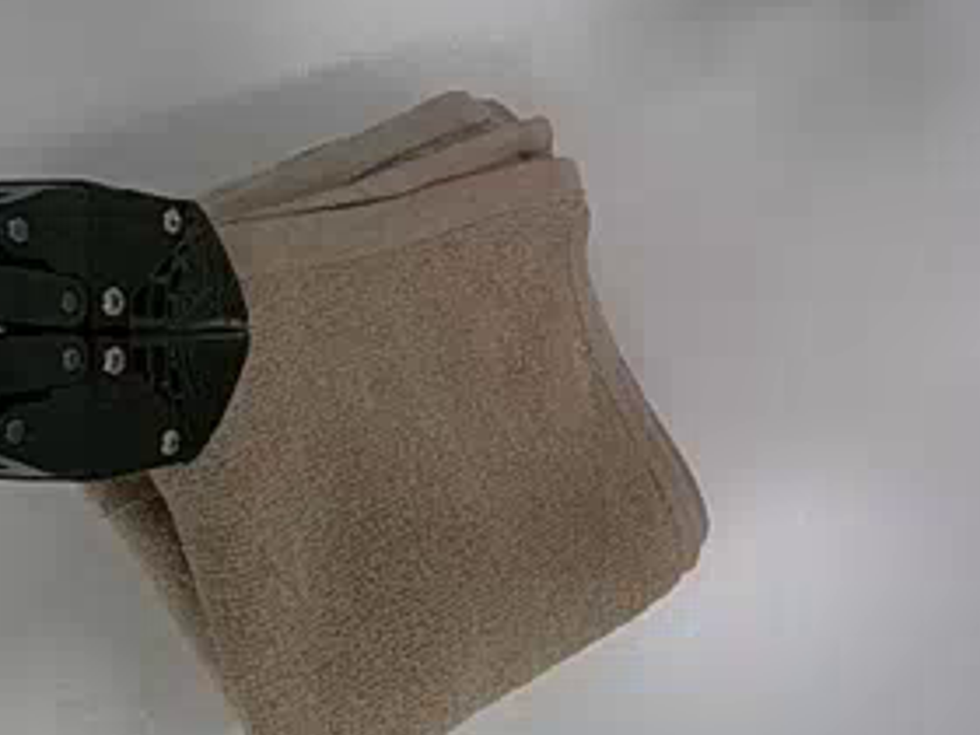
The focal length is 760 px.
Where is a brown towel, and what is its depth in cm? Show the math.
Location: (432, 512)
Opposite edges: (266, 175), (494, 698)
Apparent span = sqrt((494 - 266)^2 + (698 - 175)^2) = 571 px
Actual span ≈ 18.0 cm
Depth = focal length * actual span / apparent span = 760 * 18.0 / 571 = 24.0 cm
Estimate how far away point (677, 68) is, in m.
0.332
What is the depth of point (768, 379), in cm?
35.2
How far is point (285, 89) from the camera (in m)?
0.264
